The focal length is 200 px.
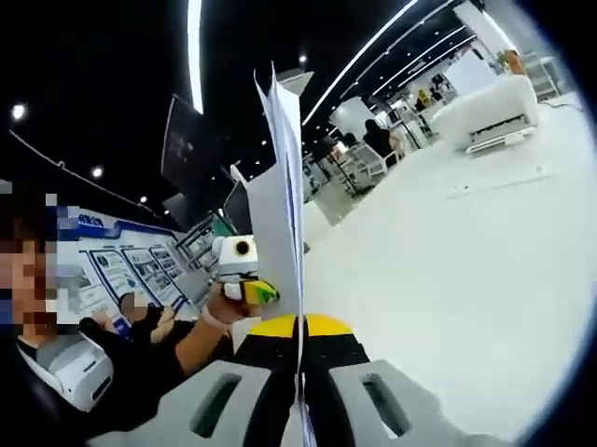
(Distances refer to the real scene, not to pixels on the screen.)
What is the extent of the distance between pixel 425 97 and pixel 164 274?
7486mm

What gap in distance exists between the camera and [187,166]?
840 millimetres

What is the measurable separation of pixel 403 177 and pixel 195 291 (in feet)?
13.174

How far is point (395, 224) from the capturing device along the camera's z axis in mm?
438

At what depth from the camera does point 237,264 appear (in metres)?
0.300

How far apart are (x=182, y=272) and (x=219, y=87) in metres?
3.790

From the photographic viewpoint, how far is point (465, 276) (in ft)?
0.580

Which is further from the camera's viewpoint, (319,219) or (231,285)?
(319,219)

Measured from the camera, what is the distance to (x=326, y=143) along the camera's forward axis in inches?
184.21

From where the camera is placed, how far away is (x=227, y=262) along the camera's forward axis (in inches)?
11.68

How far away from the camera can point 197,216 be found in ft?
5.100

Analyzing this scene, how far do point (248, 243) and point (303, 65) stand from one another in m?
3.741

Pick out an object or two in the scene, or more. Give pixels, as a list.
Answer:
- printer [485,115]

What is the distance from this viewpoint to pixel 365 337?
8.70 inches

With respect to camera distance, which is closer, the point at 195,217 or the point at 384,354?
the point at 384,354

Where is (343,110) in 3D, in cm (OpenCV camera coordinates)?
(135.4, -353.4, 512.5)

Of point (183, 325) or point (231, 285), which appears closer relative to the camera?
point (231, 285)

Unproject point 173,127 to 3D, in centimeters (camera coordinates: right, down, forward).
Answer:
(-56.1, -44.5, 66.5)
